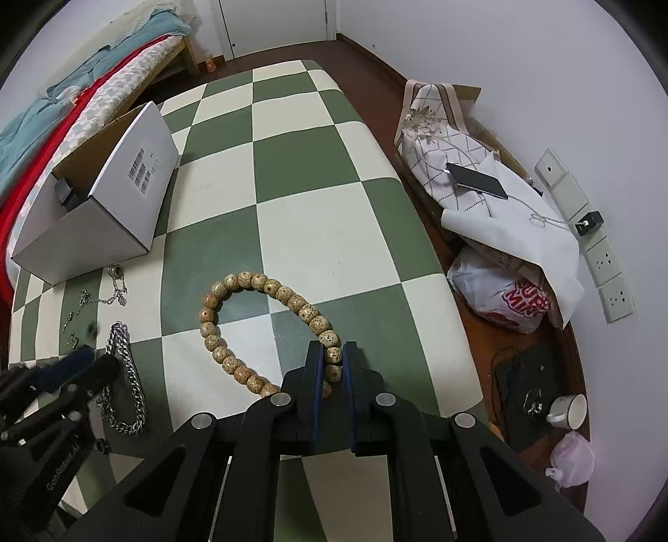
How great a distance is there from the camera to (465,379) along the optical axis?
121 millimetres

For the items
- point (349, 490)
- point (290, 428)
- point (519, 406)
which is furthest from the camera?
point (519, 406)

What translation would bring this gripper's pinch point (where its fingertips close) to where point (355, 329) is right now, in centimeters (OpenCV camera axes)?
(1.1, -1.2, 0.5)

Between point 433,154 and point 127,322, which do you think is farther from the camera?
point 433,154

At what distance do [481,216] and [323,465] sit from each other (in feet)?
1.597

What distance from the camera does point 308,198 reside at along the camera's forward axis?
16.9cm

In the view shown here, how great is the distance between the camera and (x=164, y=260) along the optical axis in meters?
0.155

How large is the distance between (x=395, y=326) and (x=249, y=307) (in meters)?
0.082

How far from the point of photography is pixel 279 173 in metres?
0.179

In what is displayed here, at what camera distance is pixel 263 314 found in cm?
13.9

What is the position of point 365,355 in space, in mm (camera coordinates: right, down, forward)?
(17, 37, 129)

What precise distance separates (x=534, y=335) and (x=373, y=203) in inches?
26.35

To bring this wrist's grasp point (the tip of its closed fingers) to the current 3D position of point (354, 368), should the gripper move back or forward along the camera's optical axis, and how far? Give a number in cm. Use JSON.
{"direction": "back", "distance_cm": 3.7}

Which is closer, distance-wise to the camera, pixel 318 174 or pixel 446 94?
pixel 318 174

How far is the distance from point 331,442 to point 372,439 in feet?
0.217

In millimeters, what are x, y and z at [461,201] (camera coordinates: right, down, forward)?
(277, -176, 482)

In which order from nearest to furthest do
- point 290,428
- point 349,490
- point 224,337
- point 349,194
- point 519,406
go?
1. point 290,428
2. point 349,490
3. point 224,337
4. point 349,194
5. point 519,406

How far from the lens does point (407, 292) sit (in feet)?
0.464

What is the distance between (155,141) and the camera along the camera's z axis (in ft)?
0.506

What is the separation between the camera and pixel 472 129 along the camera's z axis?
58.2cm

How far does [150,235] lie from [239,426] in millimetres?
167

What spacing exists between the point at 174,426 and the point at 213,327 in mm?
68

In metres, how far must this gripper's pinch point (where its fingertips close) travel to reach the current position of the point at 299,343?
0.019

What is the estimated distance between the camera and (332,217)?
0.530ft

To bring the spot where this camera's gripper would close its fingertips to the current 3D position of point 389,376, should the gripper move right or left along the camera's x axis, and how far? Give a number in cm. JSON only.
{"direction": "right", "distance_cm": 2.8}

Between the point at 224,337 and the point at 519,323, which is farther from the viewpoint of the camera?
the point at 519,323

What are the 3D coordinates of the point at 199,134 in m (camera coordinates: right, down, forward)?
(-0.140, -0.157, 0.212)
